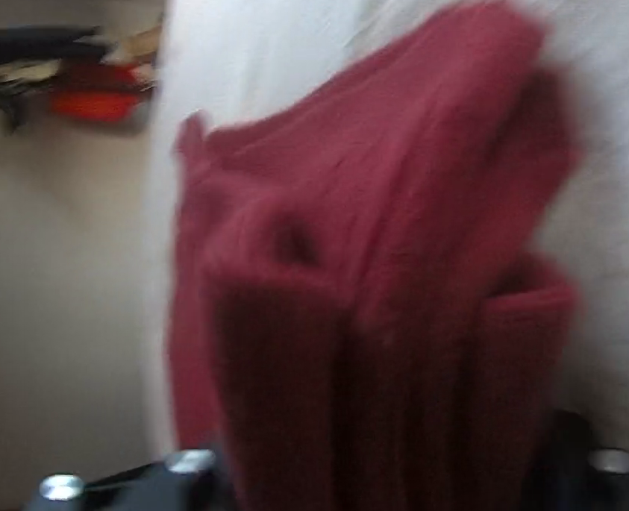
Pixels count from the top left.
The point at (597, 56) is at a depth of 8.5 cm.
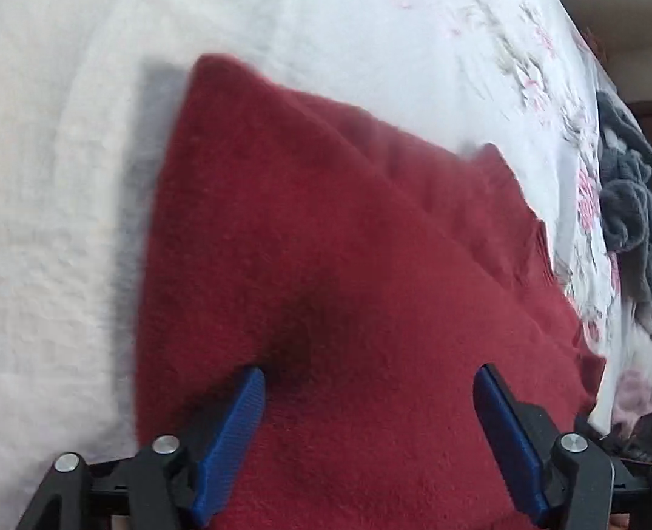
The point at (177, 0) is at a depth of 11.1 cm.
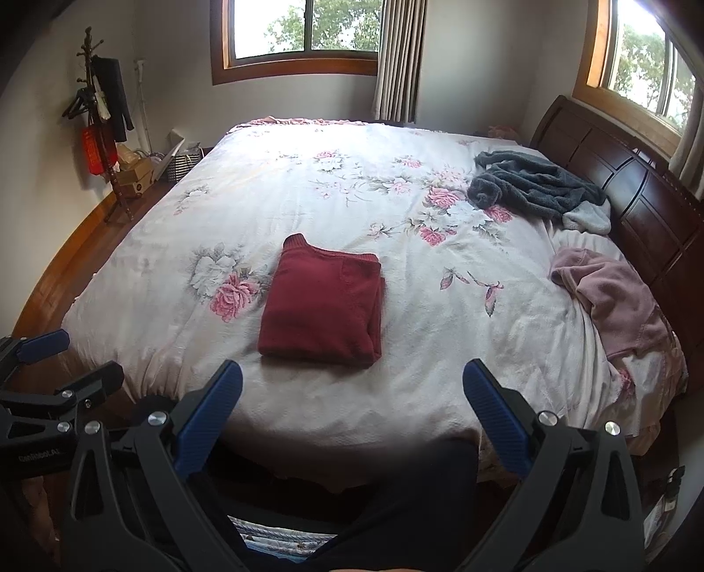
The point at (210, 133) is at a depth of 193.5 cm.
